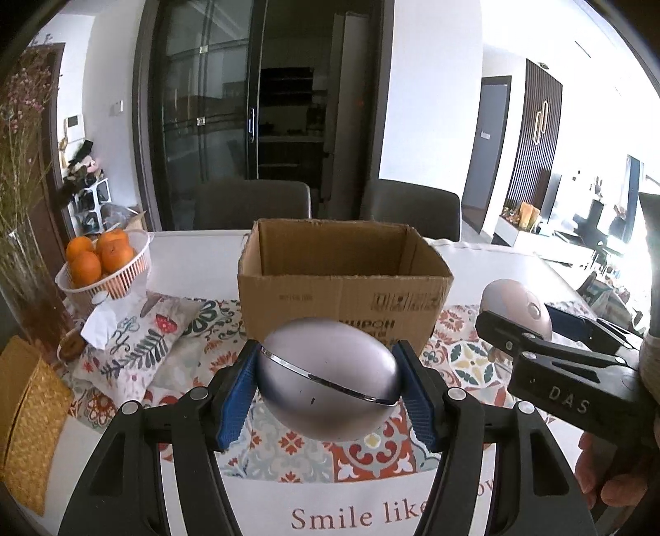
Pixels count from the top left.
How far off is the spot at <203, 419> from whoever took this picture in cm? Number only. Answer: 6.4
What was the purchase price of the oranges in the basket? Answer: Cannot be determined from the photo.
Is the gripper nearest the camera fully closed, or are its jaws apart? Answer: Its jaws are apart, with a rounded object between them.
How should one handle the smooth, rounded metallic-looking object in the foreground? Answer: Grip its sides gently but securely.
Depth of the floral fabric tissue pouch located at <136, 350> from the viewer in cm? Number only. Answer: 25.3
